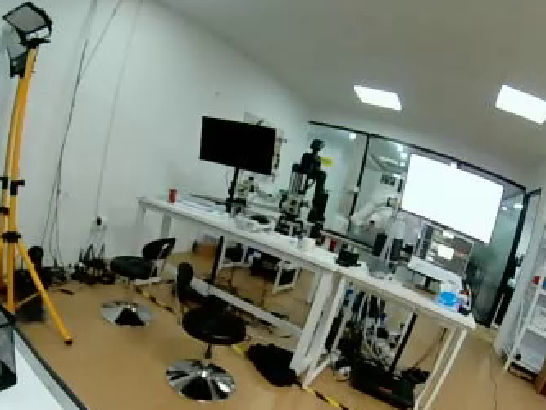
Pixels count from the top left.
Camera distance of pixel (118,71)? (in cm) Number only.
271.9
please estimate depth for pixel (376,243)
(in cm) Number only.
291.8
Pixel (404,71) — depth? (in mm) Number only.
3549
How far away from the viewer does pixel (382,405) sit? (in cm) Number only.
182.7
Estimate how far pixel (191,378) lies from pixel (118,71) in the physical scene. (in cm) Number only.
258.0
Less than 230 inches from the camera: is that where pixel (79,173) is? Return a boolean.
true
